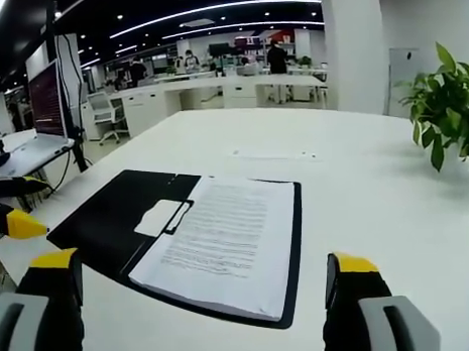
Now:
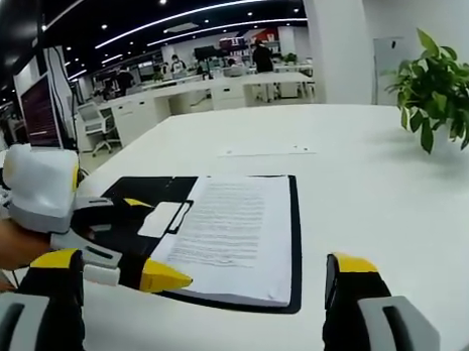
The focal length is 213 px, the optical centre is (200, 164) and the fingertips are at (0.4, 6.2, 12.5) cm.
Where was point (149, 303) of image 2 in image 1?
[140, 303]
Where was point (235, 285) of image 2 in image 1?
[227, 295]
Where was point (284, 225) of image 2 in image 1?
[285, 234]
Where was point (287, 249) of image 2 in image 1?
[285, 261]
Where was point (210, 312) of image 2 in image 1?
[200, 319]
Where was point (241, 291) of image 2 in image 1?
[232, 301]
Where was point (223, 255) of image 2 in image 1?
[218, 262]
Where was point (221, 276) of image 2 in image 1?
[213, 284]
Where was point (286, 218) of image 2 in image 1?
[288, 227]
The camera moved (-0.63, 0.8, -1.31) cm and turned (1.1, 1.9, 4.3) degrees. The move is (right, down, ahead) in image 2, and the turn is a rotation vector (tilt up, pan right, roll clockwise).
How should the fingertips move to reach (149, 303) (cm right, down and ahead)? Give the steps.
Match in image 1: (140, 303)
Lens distortion: too large to triangulate
Depth ≈ 24.2 cm
Right of the camera ≈ -6.9 cm
Down from the camera ≈ 19.0 cm
From the fingertips = (right, down, depth) - fingertips = (-6.9, 19.0, 24.2) - (0.4, 6.2, 12.5) = (-7.3, 12.8, 11.7) cm
Between the fingers? no
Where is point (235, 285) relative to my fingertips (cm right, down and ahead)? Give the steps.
Match in image 1: (227, 295)
Lens distortion: too large to triangulate
Depth ≈ 23.7 cm
Right of the camera ≈ 4.5 cm
Down from the camera ≈ 15.4 cm
From the fingertips = (right, down, depth) - fingertips = (4.5, 15.4, 23.7) - (0.4, 6.2, 12.5) = (4.1, 9.2, 11.2) cm
Between the fingers? no
